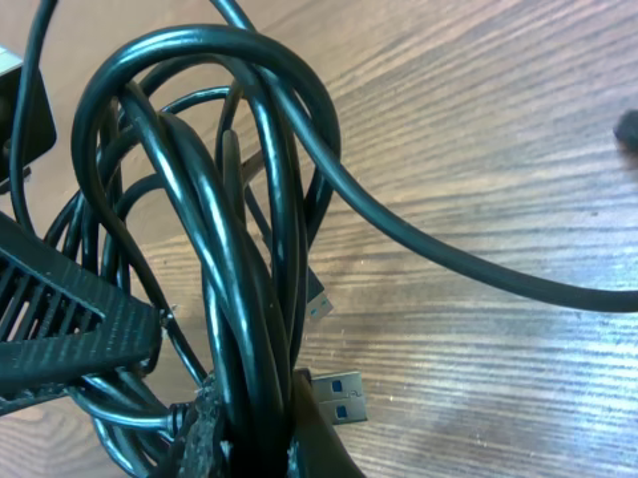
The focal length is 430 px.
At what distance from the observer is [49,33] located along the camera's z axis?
645 mm

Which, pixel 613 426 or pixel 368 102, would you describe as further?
pixel 368 102

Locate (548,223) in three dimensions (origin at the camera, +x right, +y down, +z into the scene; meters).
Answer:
(0.104, -0.007, 0.209)

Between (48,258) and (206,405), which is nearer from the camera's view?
(206,405)

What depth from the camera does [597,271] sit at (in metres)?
0.192

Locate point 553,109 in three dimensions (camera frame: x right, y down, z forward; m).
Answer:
(0.116, -0.064, 0.226)

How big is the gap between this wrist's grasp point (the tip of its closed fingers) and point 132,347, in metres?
0.045

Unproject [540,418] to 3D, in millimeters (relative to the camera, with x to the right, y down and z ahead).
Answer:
(89, 73, 185)

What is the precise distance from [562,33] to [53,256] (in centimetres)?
26.1

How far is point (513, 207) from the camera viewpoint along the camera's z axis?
220mm

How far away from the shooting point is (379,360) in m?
0.231

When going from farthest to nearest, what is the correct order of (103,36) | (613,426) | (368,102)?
(103,36) → (368,102) → (613,426)

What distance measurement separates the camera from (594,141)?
0.210m

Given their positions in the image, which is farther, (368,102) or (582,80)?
(368,102)

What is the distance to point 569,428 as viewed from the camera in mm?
179

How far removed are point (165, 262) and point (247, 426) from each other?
1.068 ft

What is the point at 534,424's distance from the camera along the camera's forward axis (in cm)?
18.5

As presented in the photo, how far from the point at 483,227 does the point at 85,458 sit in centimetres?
35.8

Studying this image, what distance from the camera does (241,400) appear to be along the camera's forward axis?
0.240 feet

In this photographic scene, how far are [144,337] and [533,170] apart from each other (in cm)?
19.5

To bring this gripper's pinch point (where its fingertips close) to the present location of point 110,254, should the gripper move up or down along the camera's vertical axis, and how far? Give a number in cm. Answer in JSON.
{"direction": "up", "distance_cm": 2.9}

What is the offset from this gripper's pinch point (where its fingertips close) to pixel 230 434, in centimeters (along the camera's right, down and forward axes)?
(-0.3, -0.4, -3.0)

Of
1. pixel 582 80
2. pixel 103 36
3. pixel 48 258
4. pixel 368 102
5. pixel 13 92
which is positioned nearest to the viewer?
pixel 48 258

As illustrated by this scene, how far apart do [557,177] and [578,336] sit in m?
0.074

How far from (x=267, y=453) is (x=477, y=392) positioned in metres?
0.155

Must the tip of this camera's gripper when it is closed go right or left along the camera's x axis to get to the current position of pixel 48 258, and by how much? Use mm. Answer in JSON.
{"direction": "left", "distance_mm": 66}

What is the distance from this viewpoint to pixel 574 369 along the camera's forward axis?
0.605 ft
